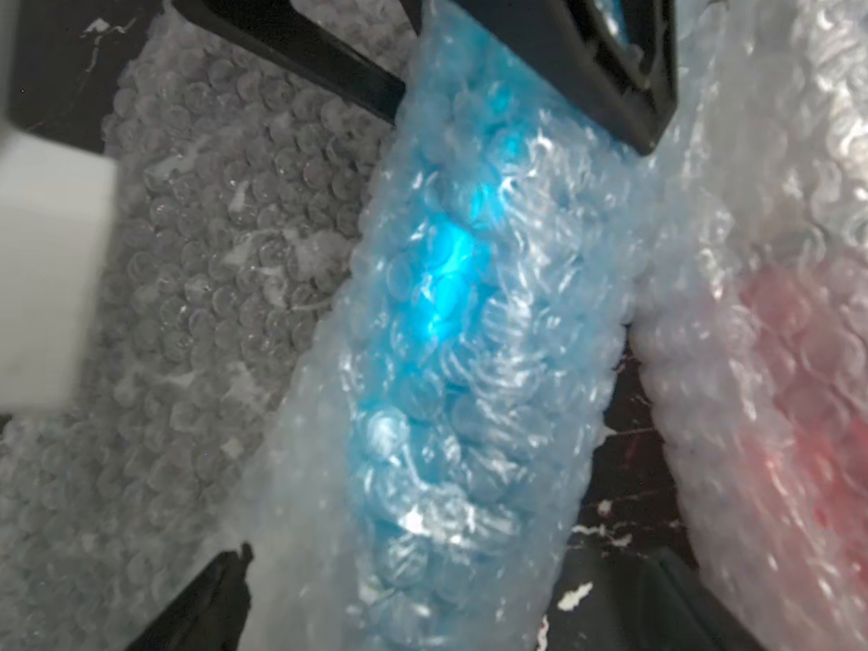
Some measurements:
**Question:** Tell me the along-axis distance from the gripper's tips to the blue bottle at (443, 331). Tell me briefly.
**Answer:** That'd be 0.8 inches.

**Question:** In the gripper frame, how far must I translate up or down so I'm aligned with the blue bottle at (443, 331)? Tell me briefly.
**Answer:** Around 1.5 inches up, I think.

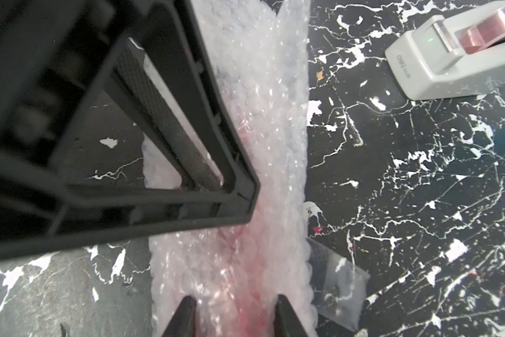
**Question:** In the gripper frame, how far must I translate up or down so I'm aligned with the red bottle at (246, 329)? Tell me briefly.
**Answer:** Around 0.3 inches down, I think.

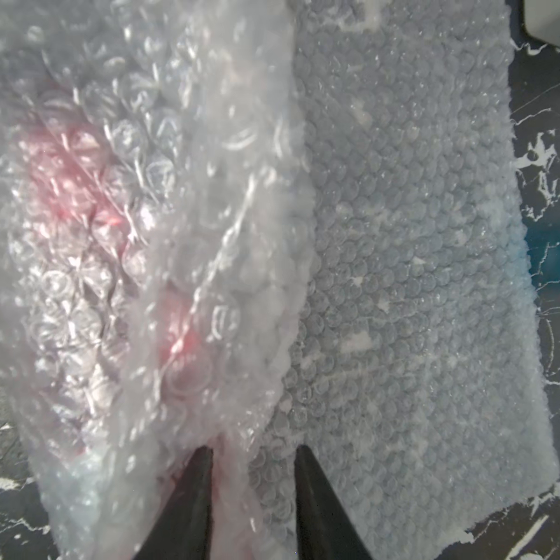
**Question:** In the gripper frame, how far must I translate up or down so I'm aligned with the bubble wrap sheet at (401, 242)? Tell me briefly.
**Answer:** Around 1.2 inches up, I think.

